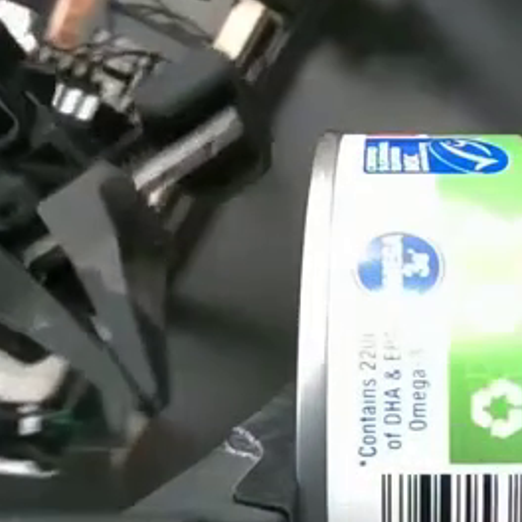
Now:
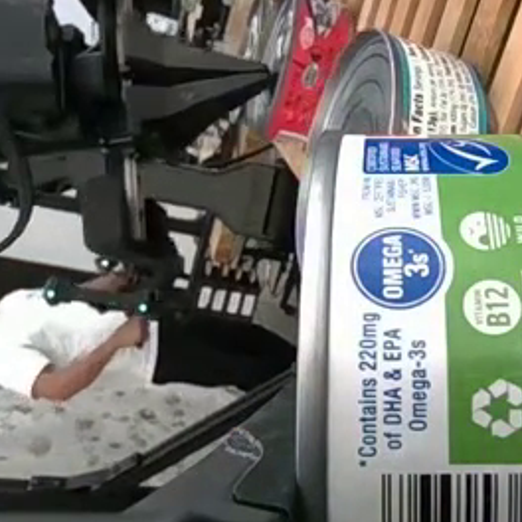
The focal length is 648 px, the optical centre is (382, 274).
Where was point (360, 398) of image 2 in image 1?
moved
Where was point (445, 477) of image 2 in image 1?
moved
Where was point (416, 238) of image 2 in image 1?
moved
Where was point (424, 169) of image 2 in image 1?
moved
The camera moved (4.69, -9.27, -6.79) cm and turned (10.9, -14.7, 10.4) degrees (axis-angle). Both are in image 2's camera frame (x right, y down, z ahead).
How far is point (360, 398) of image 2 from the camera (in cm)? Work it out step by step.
Match in image 1: it moved, so can't triangulate
Depth: about 6.8 cm
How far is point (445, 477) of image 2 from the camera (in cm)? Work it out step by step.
Match in image 1: it moved, so can't triangulate
Depth: about 6.6 cm
